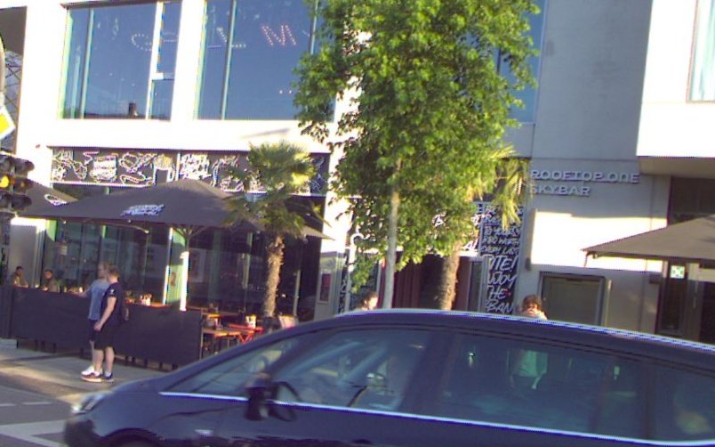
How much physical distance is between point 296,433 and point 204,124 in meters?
17.3

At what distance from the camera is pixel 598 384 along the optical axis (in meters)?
4.23

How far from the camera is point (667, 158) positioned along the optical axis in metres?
16.2

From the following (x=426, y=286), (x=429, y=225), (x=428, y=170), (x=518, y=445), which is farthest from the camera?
(x=426, y=286)

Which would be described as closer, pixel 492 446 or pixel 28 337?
pixel 492 446

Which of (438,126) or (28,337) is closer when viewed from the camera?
(438,126)

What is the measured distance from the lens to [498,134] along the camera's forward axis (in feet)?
34.2

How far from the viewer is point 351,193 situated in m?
11.1

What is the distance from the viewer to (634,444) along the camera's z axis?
426 centimetres

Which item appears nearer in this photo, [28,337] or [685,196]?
[28,337]

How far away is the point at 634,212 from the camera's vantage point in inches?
711

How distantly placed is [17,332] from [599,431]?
13.4m

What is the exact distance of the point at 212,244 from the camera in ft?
78.7

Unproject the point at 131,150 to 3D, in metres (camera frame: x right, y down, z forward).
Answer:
(-5.73, -1.81, 21.84)

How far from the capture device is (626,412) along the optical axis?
14.8 ft

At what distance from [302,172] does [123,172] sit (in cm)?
924

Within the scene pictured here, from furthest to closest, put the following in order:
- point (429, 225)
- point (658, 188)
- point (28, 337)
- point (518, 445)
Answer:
point (658, 188) > point (28, 337) > point (429, 225) > point (518, 445)

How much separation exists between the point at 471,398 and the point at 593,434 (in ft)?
2.37

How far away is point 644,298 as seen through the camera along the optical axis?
58.6 ft

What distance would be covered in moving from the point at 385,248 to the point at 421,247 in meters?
0.51

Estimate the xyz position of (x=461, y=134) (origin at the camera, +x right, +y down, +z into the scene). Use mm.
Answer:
(1109, -949, 10476)

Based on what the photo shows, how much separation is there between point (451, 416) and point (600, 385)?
0.81m

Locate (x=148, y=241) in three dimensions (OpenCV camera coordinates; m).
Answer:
(-6.18, 0.49, 25.46)
